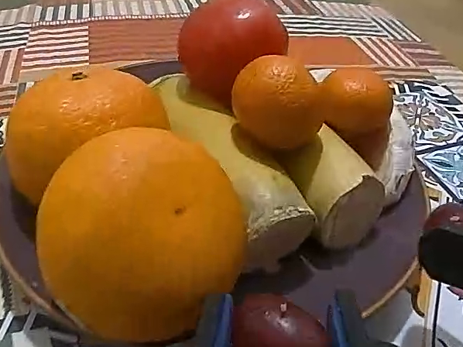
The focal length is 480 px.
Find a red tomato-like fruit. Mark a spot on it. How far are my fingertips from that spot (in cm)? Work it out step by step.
Where the fingertips would meet: at (283, 308), depth ≈ 13.1 cm
Red tomato-like fruit: at (233, 29), depth ≈ 19.1 cm
Forward = object depth - fingertip depth = 19.1 - 13.1 = 6.0 cm
Right of the fingertips ≈ -2.1 cm
Down from the fingertips ≈ -9.9 cm
Distance = √(forward² + right² + down²) = √(6.0² + (-2.1)² + (-9.9)²) = 11.8 cm
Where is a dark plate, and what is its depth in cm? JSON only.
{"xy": [375, 270], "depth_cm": 18.0}
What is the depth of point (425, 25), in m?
1.071
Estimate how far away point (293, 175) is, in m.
0.189
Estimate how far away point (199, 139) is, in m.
0.188
